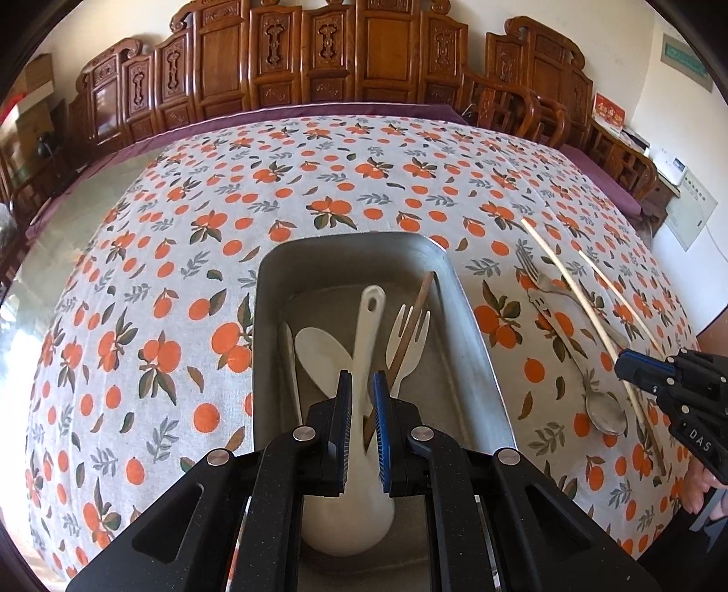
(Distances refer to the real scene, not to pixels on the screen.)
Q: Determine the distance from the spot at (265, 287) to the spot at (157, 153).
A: 58.2 cm
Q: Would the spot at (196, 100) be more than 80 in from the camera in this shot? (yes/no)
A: No
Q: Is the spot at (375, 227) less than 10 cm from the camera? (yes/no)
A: No
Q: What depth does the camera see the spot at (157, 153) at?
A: 42.4 cm
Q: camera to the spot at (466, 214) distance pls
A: 29.7 cm
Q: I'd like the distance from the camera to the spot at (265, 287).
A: 16.8 cm
